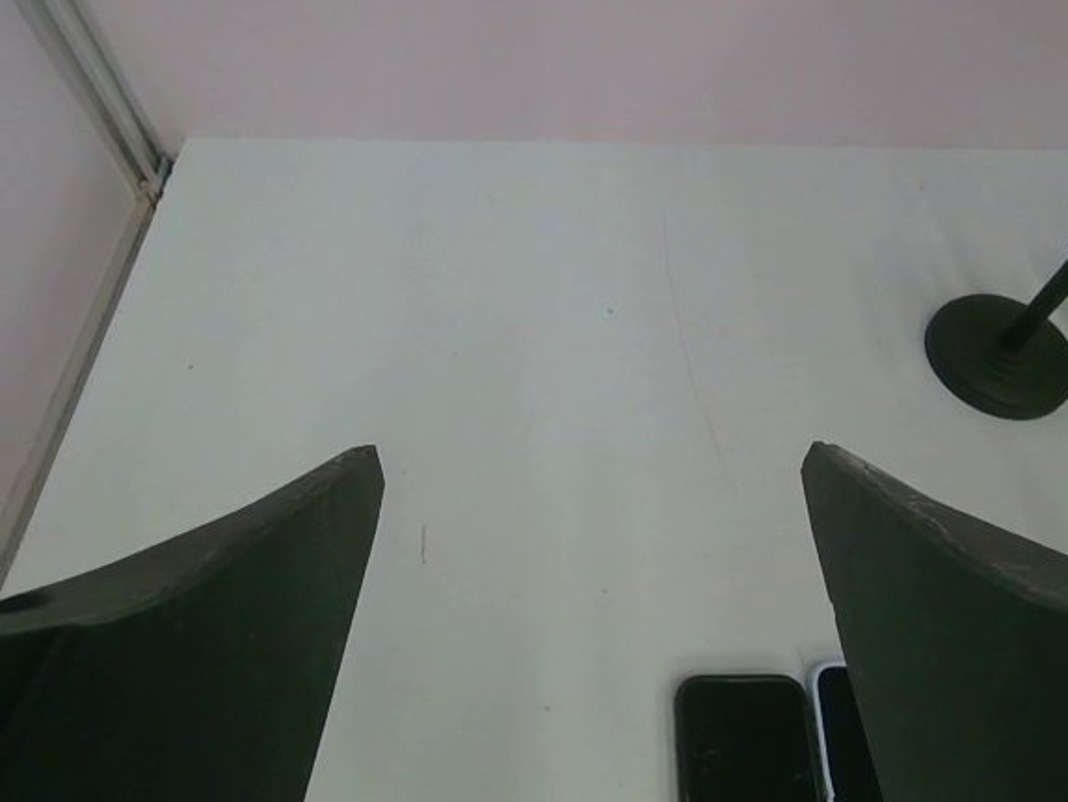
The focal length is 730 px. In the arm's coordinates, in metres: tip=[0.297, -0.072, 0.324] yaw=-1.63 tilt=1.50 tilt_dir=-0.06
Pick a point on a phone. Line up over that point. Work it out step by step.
Phone: pixel (747, 750)
Spot straight below the gripper: (566, 721)
Gap right in the image ≈ 0.099 m
Gap up in the image ≈ -0.015 m
Image right, in the arm's axes = (cos(yaw), sin(yaw)) = (cos(-1.63), sin(-1.63)) = (-0.059, -0.998)
Image up, in the arm's axes = (-sin(yaw), cos(yaw)) = (0.998, -0.059)
Move = gap right × image right + gap up × image up = 0.099 × (-0.059, -0.998) + (-0.015) × (0.998, -0.059) = (-0.021, -0.098) m
Target = tip + move = (0.297, -0.072) + (-0.021, -0.098) = (0.276, -0.170) m
Length of the move = √((-0.021)² + (-0.098)²) = 0.100 m
Already lined up (within 0.02 m)? 0.100 ≥ 0.02, so no
